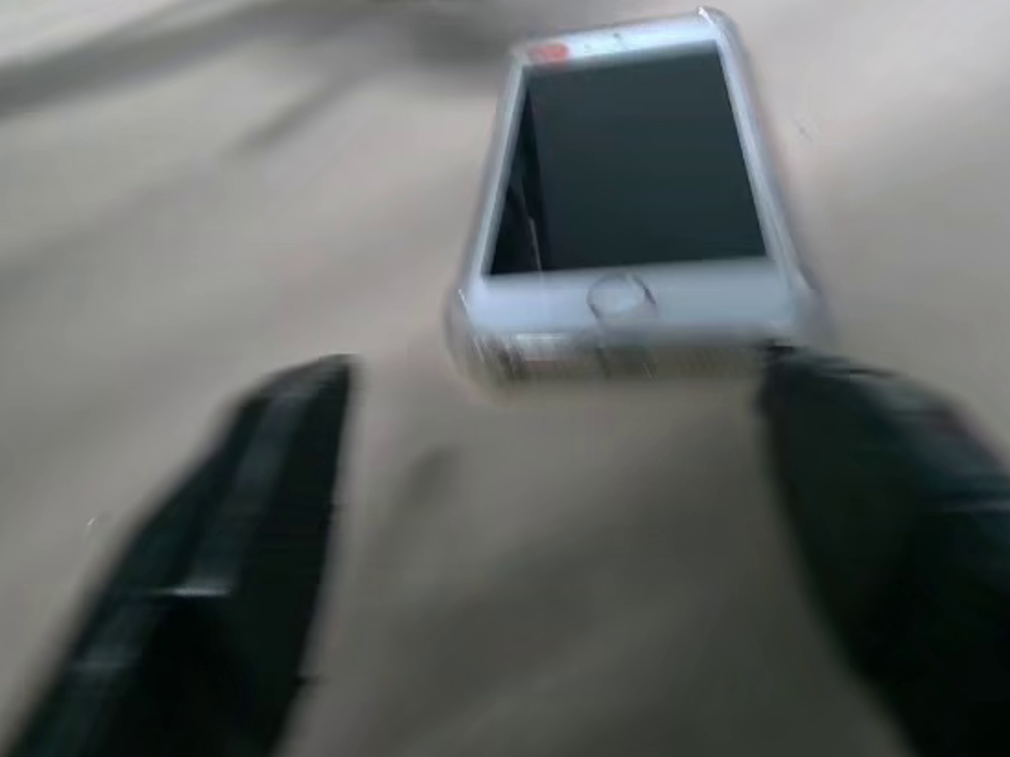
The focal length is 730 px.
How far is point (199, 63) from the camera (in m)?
0.253
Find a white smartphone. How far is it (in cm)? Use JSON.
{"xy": [559, 299], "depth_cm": 12.4}
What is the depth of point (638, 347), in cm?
11.5
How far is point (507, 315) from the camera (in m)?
0.124
